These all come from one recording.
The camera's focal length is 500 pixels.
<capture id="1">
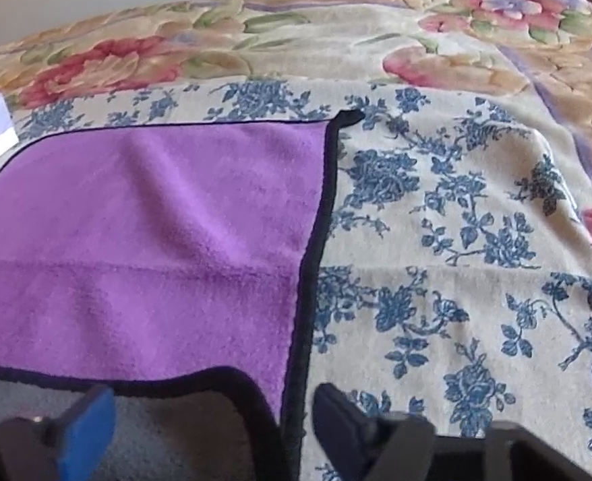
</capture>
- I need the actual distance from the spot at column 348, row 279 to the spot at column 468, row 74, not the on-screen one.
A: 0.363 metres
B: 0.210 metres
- A: 0.363 metres
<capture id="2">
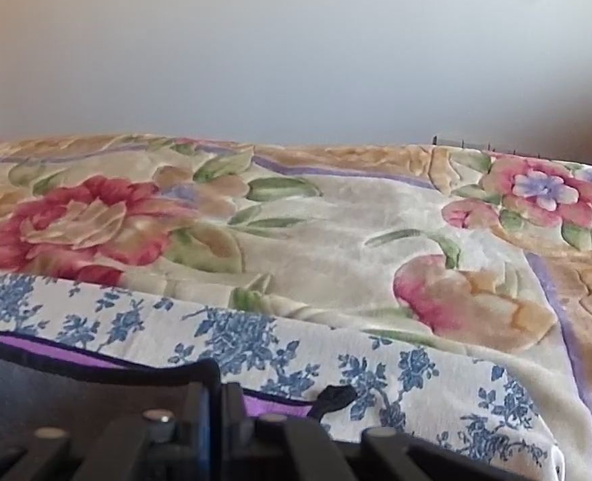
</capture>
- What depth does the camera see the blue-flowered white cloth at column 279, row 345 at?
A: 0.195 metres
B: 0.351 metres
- B: 0.351 metres
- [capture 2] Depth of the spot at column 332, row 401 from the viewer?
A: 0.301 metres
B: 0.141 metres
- A: 0.301 metres
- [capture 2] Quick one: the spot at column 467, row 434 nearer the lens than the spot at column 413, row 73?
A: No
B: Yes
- B: Yes
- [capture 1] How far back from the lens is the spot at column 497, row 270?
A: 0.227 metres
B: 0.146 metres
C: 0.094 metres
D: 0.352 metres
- A: 0.227 metres
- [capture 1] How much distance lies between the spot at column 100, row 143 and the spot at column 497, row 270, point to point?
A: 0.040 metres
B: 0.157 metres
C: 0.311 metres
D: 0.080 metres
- C: 0.311 metres
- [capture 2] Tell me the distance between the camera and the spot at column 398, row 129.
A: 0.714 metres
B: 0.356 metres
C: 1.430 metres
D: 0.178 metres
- C: 1.430 metres
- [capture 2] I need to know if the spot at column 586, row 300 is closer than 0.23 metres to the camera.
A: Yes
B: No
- B: No
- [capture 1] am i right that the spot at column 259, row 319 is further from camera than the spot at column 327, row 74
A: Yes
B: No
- B: No
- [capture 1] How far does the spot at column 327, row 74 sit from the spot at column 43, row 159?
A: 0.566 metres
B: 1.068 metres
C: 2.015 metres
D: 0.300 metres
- D: 0.300 metres
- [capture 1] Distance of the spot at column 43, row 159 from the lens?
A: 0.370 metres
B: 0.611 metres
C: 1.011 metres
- A: 0.370 metres
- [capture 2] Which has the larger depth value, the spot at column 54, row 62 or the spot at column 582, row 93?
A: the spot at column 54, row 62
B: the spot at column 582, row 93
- A: the spot at column 54, row 62
